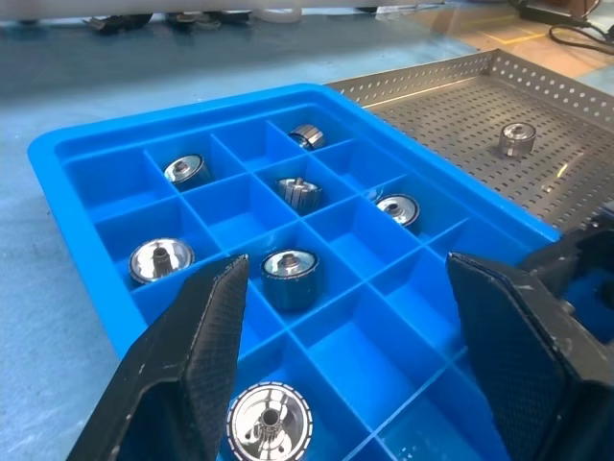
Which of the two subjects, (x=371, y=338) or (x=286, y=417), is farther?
(x=371, y=338)

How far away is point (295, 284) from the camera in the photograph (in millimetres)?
205

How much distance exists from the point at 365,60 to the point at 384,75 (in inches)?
5.47

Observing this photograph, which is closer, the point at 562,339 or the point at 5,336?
the point at 562,339

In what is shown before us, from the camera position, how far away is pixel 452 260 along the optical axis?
10.1cm

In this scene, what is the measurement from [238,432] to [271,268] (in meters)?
0.087

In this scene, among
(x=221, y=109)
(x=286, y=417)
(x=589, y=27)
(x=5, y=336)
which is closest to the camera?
(x=286, y=417)

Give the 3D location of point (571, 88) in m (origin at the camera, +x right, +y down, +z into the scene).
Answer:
(0.369, -0.204, 0.523)

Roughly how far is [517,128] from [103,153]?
1.307 feet

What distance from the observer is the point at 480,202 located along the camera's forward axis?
247 mm

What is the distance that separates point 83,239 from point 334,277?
0.129m

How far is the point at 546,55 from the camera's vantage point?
0.718m

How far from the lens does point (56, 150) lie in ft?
0.711

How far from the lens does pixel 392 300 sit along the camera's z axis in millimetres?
235

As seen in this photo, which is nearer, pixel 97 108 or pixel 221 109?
pixel 221 109

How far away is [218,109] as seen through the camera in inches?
10.87

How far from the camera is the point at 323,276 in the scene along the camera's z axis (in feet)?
0.731

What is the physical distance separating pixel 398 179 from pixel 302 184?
0.071m

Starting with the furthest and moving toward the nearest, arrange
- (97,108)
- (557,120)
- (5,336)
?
(557,120), (97,108), (5,336)

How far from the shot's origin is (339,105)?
1.033 feet

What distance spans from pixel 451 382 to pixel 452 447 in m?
0.030

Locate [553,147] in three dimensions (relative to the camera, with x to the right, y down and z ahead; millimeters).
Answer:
(284, -101, 434)

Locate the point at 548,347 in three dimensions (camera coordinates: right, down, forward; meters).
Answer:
(0.041, 0.019, 0.063)
